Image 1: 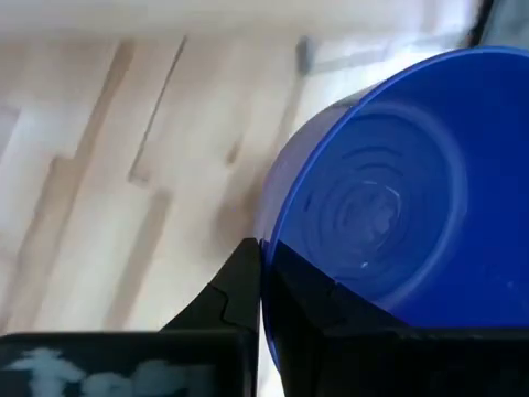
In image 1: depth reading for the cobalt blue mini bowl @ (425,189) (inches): 6
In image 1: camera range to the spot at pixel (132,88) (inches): 11
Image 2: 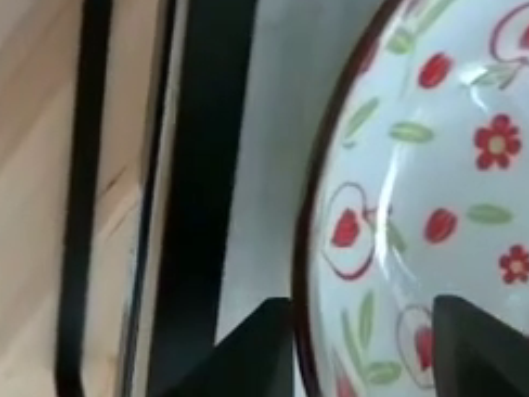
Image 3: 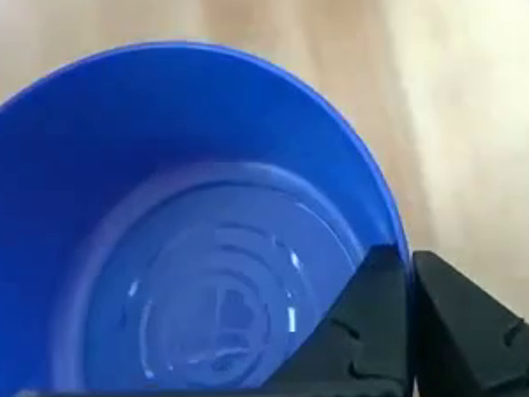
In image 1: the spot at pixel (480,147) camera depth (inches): 6
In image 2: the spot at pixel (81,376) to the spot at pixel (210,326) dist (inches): 8
